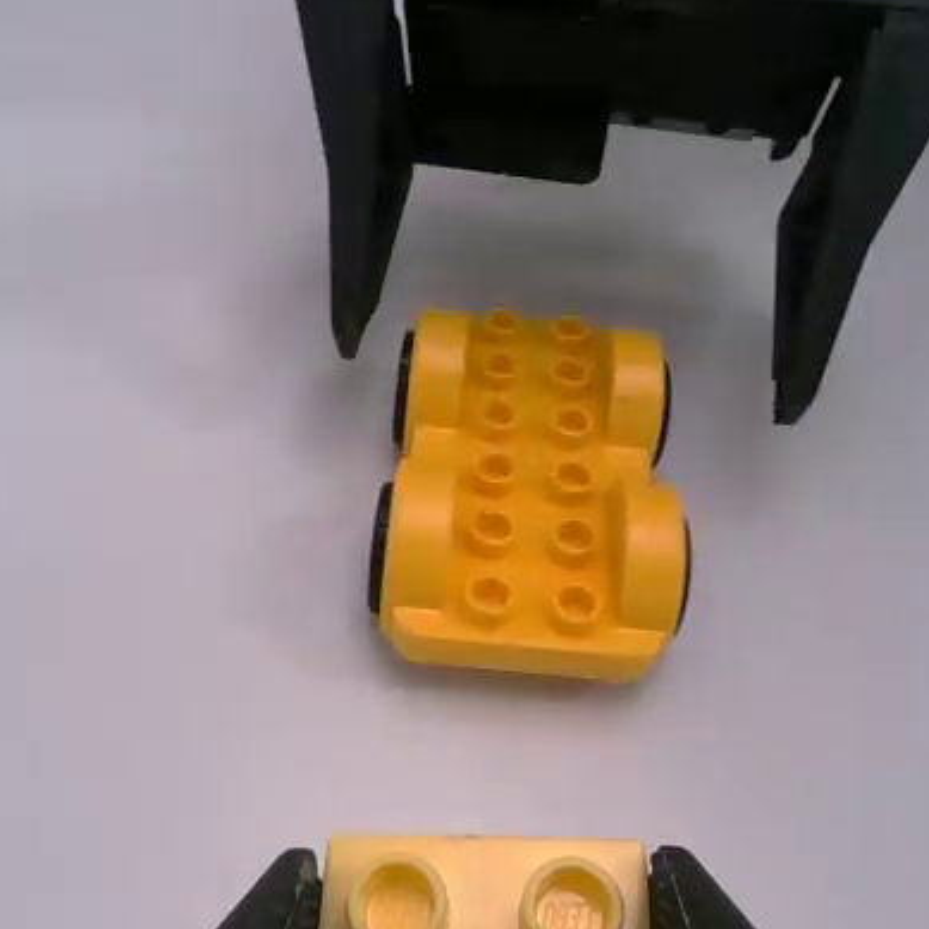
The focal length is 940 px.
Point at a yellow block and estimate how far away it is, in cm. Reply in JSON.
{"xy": [533, 550], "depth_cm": 18.3}
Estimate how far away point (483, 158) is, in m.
0.225
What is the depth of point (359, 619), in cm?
19.3
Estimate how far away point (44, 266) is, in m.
0.253
